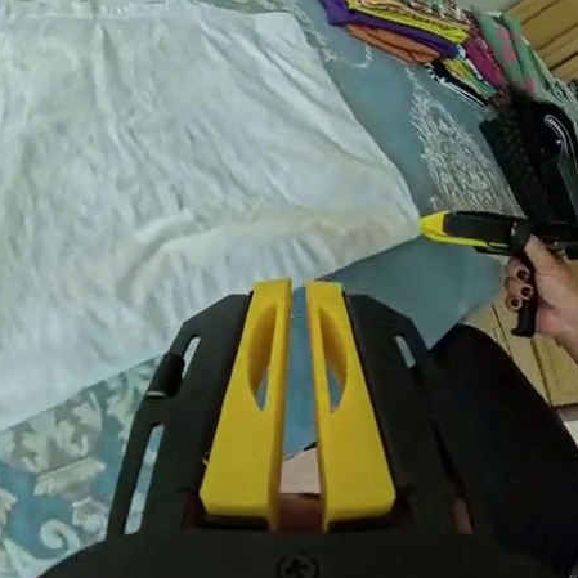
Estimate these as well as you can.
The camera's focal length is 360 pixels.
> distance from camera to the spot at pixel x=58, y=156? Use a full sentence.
The spot at pixel x=58, y=156 sits 209 mm from the camera.
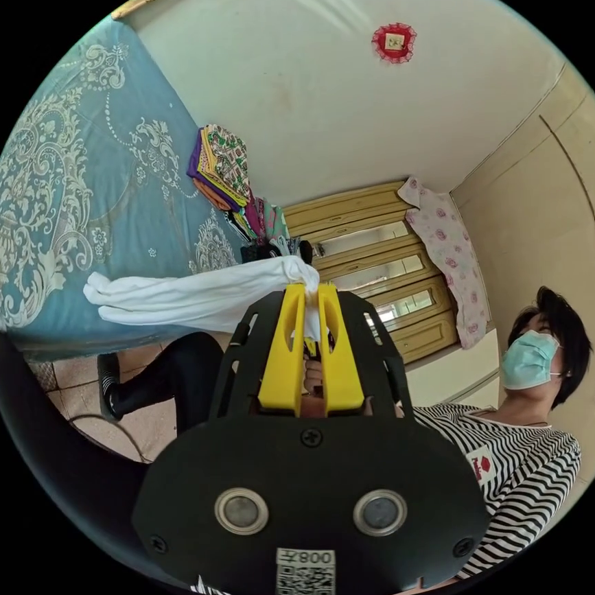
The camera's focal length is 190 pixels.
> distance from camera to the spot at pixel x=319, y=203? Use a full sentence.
The spot at pixel x=319, y=203 sits 1611 mm from the camera.
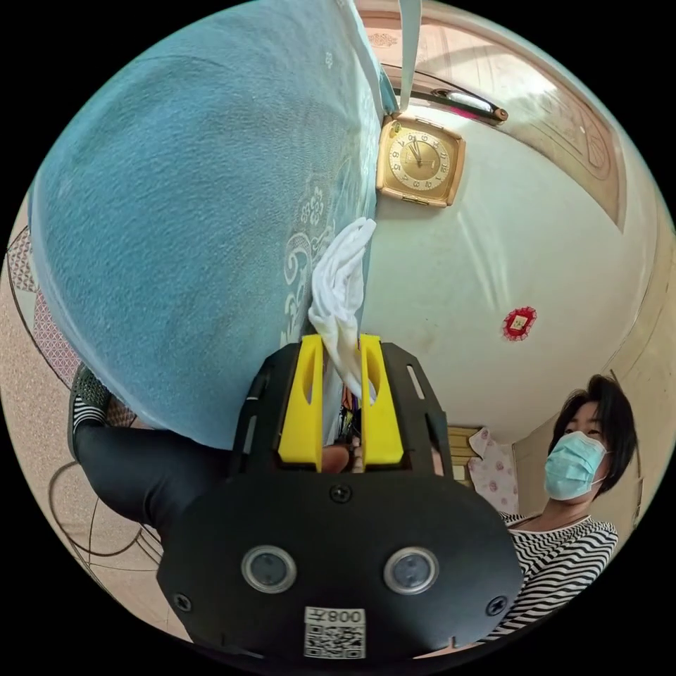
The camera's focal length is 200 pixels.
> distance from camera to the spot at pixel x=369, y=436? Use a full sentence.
The spot at pixel x=369, y=436 sits 68 mm from the camera.
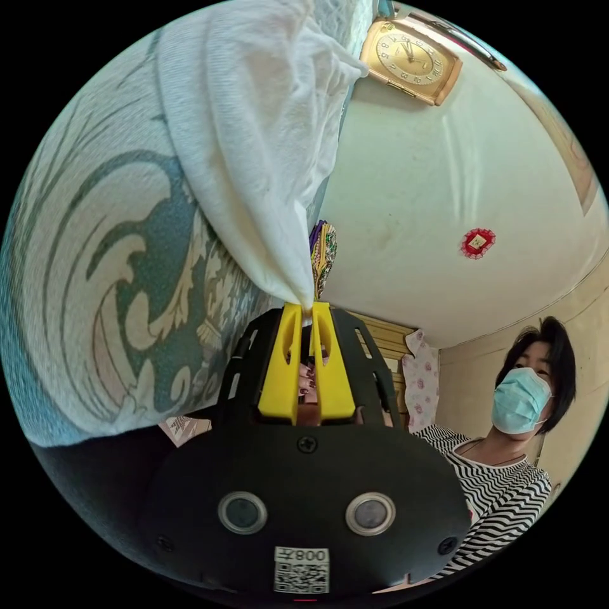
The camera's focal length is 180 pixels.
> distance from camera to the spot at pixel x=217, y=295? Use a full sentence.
The spot at pixel x=217, y=295 sits 90 mm from the camera.
